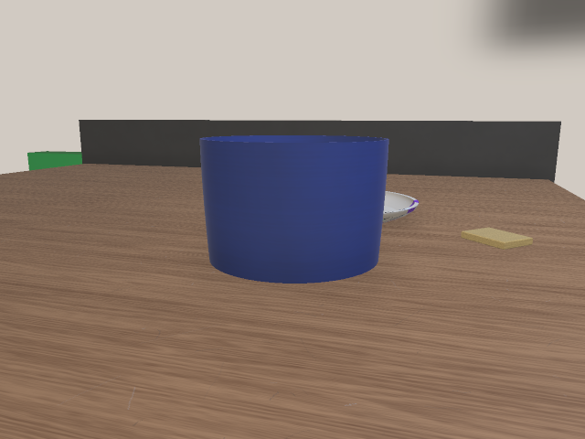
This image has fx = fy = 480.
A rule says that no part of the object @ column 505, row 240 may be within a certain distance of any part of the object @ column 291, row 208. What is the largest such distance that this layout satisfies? approx. 11.2 cm
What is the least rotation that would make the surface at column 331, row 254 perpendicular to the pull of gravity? approx. 86°
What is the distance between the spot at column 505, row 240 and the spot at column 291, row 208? approx. 24.0 cm
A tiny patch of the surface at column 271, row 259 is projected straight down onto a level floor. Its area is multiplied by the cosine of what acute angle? approx. 86°
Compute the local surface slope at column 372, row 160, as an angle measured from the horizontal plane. approx. 89°
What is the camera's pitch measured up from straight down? approx. 78°
